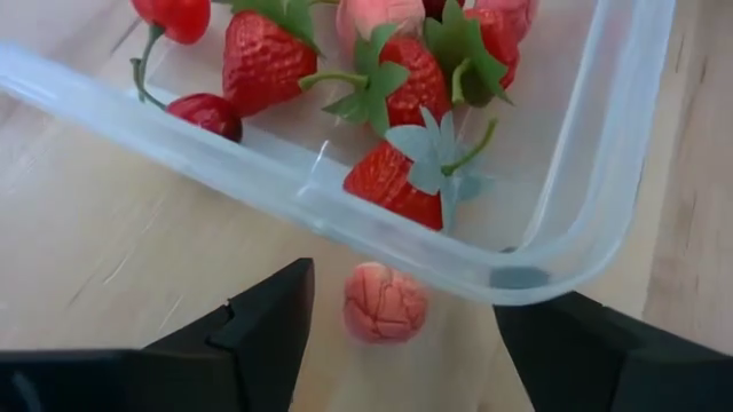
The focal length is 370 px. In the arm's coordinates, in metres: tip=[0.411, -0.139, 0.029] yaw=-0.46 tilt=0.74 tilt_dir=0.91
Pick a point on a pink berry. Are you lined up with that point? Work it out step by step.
Pink berry: pixel (385, 302)
Where the gripper would land if lowered straight down: (404, 274)
Gap right in the image ≈ -0.006 m
Gap up in the image ≈ -0.008 m
Image right, in the arm's axes = (cos(yaw), sin(yaw)) = (cos(-0.46), sin(-0.46)) = (0.896, -0.444)
Image up, in the arm's axes = (-sin(yaw), cos(yaw)) = (0.444, 0.896)
Move = gap right · image right + gap up · image up = -0.006 · (0.896, -0.444) + (-0.008) · (0.444, 0.896) = (-0.009, -0.005) m
Goal = tip + move = (0.411, -0.139) + (-0.009, -0.005) = (0.402, -0.144) m
Length of the move = √((-0.009)² + (-0.005)²) = 0.010 m
Lined up (within 0.02 m)? 0.010 < 0.02, so yes
